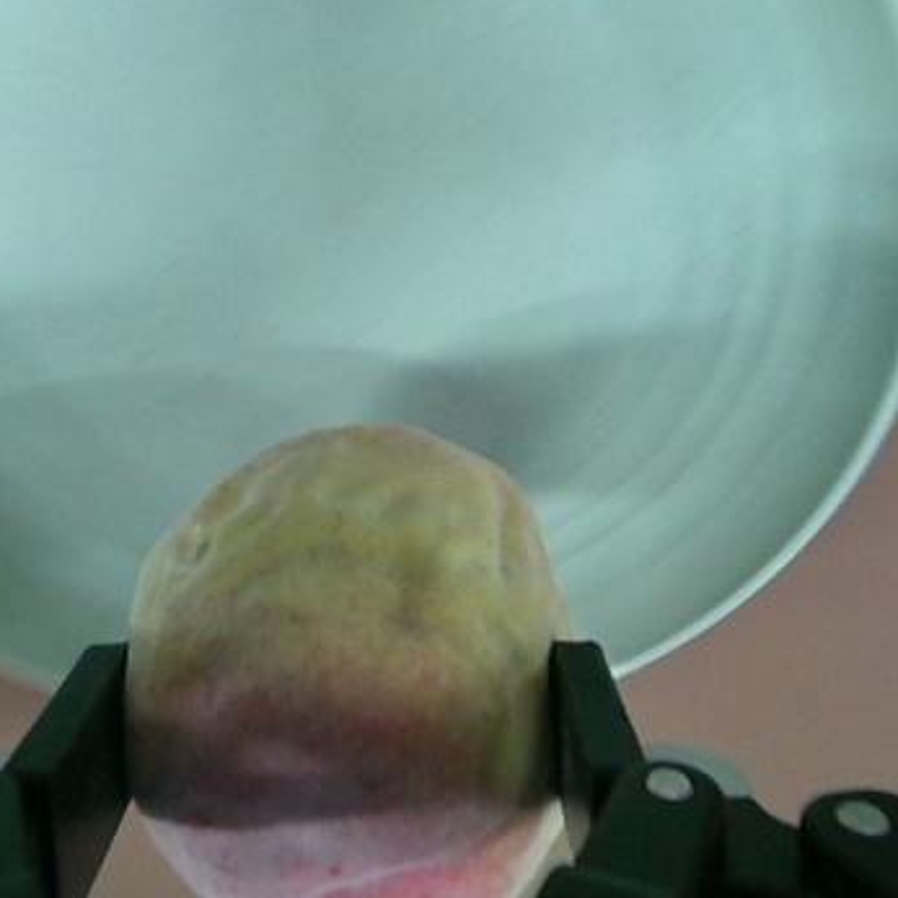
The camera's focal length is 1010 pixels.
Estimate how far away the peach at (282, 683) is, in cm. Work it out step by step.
Actual span ≈ 6.0 cm
Opposite edges: (130, 683), (544, 683)
Apparent span = 544 - 130 = 414 px
Depth = focal length × actual span / apparent span = 1010 × 6.0 / 414 = 14.6 cm
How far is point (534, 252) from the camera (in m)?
0.182
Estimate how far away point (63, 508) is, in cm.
22.3
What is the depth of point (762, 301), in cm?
17.9
